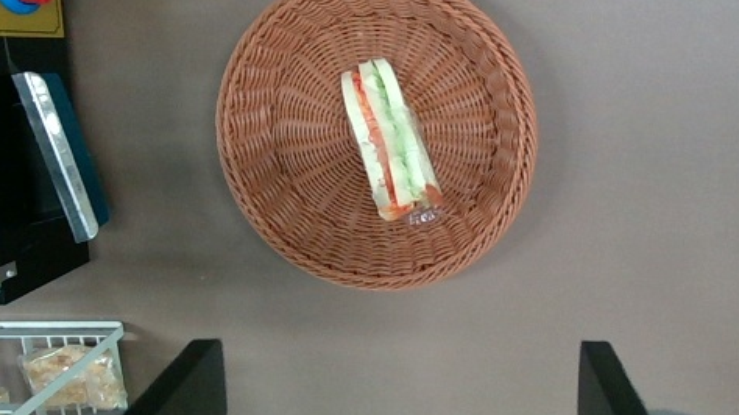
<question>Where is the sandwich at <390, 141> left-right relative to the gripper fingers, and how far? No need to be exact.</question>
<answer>Left by 4 cm</answer>
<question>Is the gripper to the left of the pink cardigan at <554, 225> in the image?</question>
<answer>Not in frame</answer>
